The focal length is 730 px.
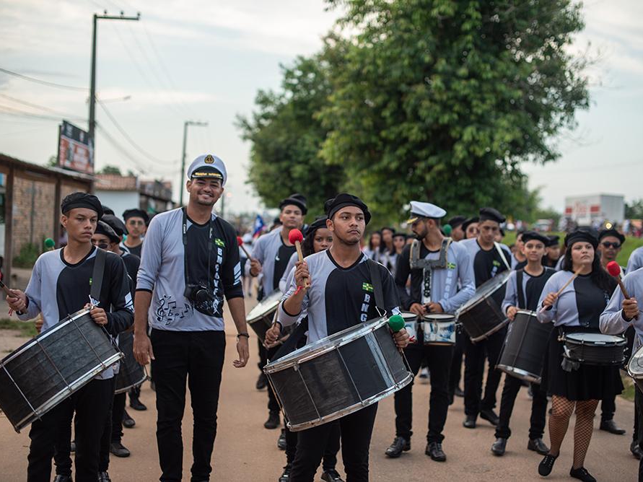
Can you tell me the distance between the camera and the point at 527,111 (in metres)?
19.5

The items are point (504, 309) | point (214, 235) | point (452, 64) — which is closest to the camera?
point (214, 235)

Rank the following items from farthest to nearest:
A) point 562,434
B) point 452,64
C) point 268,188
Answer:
point 268,188, point 452,64, point 562,434

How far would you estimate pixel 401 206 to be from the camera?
68.4ft

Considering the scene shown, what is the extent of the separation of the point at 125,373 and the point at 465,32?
47.3ft

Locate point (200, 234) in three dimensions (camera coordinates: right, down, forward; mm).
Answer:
(-833, -47, 5032)

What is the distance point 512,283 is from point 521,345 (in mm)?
951

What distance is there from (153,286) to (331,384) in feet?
4.90

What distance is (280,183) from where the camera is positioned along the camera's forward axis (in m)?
36.7

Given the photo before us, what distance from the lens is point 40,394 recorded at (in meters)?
4.43

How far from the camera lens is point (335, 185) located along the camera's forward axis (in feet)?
118

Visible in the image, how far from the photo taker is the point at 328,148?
69.4 ft

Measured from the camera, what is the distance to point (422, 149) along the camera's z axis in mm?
19219

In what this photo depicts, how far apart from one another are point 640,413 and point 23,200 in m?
31.5

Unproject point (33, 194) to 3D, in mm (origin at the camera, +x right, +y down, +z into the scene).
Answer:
(-11625, -1880, 29501)

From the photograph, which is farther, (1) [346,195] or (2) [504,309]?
(2) [504,309]

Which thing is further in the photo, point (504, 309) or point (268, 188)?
point (268, 188)

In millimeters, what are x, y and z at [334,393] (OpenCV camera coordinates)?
(75, 881, 4187)

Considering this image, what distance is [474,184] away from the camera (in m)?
19.0

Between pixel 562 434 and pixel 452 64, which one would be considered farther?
pixel 452 64

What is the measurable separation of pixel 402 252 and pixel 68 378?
147 inches

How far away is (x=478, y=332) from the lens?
7934mm

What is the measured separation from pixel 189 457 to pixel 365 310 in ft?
9.06
